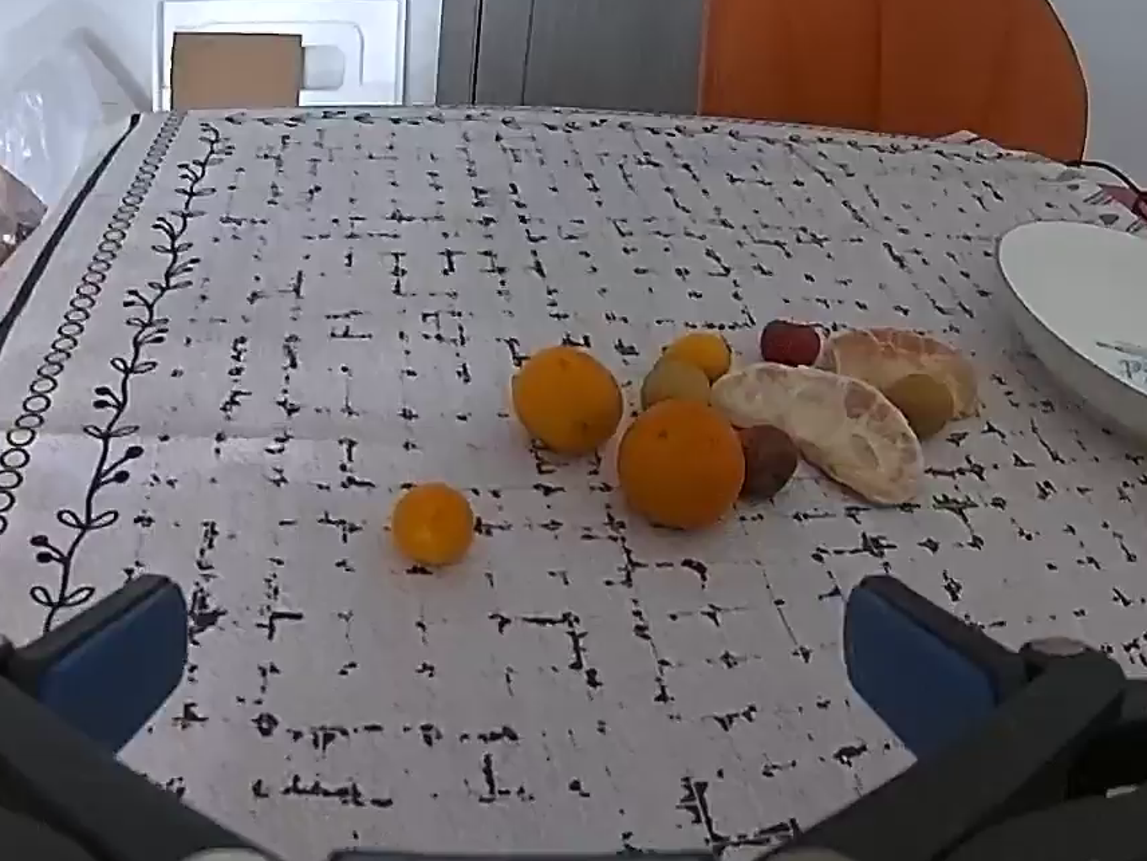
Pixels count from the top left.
Guess how far the small orange at (682,466) is from the lens.
Answer:
31.8 centimeters, roughly.
Depth reading at the red fruit at (787,343)?
Answer:
Its depth is about 41.1 centimeters.
The small orange at (682,466) — how wide is it in reality?
Answer:
Just about 4.3 centimeters.
